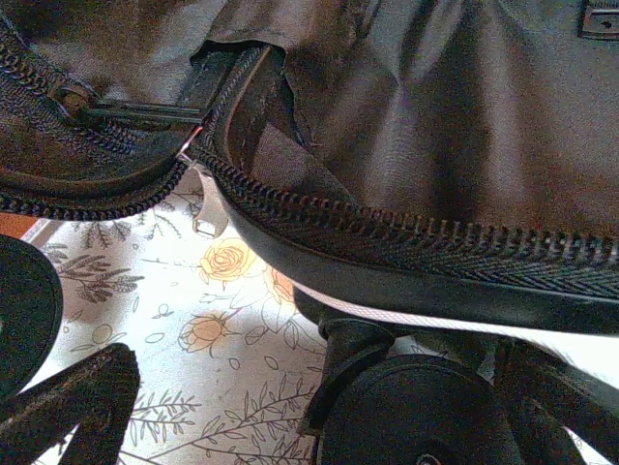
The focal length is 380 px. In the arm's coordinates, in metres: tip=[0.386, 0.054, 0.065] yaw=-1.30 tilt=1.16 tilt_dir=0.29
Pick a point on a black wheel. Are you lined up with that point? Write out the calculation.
Black wheel: pixel (416, 412)
Spot straight below the gripper: (319, 381)
Error right in the image ≈ 0.024 m
Error up in the image ≈ -0.011 m
Image right, in the arm's axes = (cos(yaw), sin(yaw)) = (cos(-1.30), sin(-1.30)) = (0.267, -0.964)
Image up, in the arm's axes = (-sin(yaw), cos(yaw)) = (0.964, 0.267)
Move = error right · image right + error up · image up = 0.024 · (0.267, -0.964) + (-0.011) · (0.964, 0.267) = (-0.004, -0.026) m
Target = tip + move = (0.386, 0.054) + (-0.004, -0.026) = (0.382, 0.028) m
Distance to move = √((-0.004)² + (-0.026)²) = 0.026 m
Lined up (within 0.02 m)? 0.026 ≥ 0.02, so no
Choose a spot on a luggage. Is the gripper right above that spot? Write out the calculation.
Luggage: pixel (406, 242)
Spot straight below the gripper: (319, 381)
Error right in the image ≈ 0.020 m
Error up in the image ≈ 0.009 m
Image right, in the arm's axes = (cos(yaw), sin(yaw)) = (cos(-1.30), sin(-1.30)) = (0.267, -0.964)
Image up, in the arm's axes = (-sin(yaw), cos(yaw)) = (0.964, 0.267)
Move = error right · image right + error up · image up = 0.020 · (0.267, -0.964) + 0.009 · (0.964, 0.267) = (0.014, -0.017) m
Target = tip + move = (0.386, 0.054) + (0.014, -0.017) = (0.400, 0.037) m
Distance to move = √(0.014² + (-0.017)²) = 0.022 m
Lined up (within 0.02 m)? 0.022 ≥ 0.02, so no
